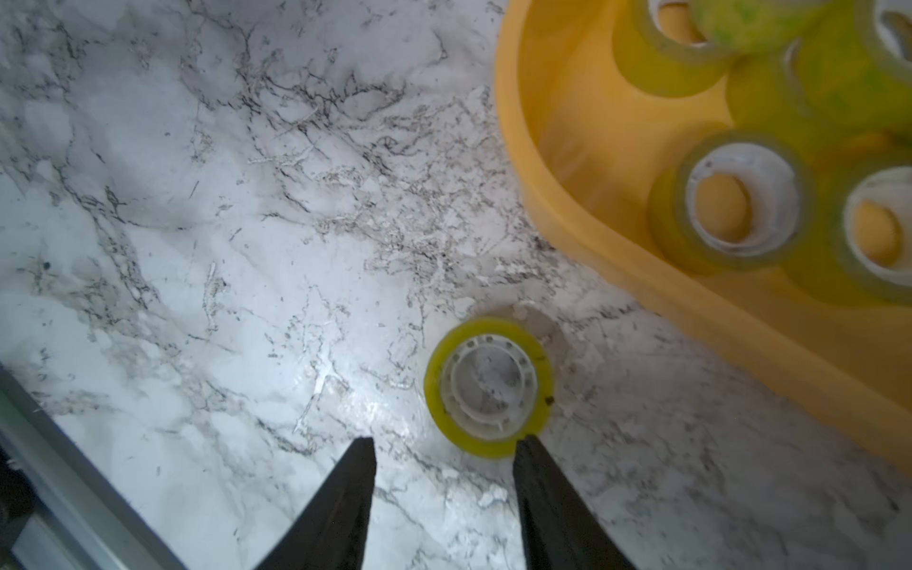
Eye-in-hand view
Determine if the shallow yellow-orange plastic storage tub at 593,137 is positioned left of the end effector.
no
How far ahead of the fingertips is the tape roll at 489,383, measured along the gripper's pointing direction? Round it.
4 centimetres
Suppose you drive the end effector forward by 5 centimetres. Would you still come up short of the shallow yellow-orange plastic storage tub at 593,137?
yes
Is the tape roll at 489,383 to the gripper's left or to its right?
right
